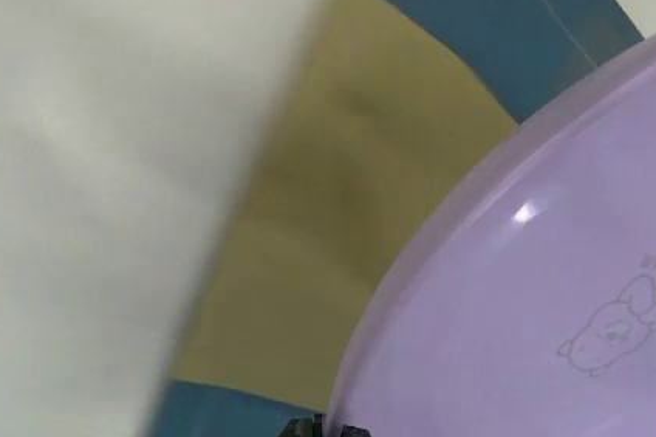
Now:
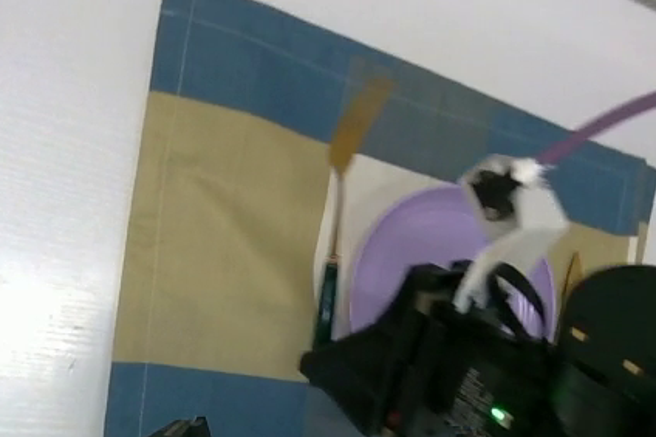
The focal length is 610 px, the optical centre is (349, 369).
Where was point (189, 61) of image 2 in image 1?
out of view
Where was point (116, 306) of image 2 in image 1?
[184, 293]
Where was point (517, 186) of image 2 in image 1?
out of view
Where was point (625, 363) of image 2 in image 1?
out of view
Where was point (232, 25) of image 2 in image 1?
out of view
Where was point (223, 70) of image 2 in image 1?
out of view
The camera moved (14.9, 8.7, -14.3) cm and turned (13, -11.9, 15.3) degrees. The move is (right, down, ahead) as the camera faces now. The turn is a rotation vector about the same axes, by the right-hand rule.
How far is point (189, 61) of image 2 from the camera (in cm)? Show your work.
Match in image 1: out of view, so can't triangulate
Depth by eye ≈ 43.6 cm
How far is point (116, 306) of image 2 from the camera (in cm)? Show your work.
Match in image 1: (184, 293)
Lens distortion: small
Corrected for the turn = (184, 293) rotated by (-13, 11.9, -15.3) degrees = (318, 459)
Parallax in x = 318 - 116 = 202 px
Pixels from centre = 318 - 349 = -31 px
Depth = (focal length × move right - pixels from centre × move ahead) / parallax = (610 × 14.9 - (-31) × (-14.3)) / 202 = (9089 - 443.3) / 202 = 8645.7 / 202 = 42.8 cm
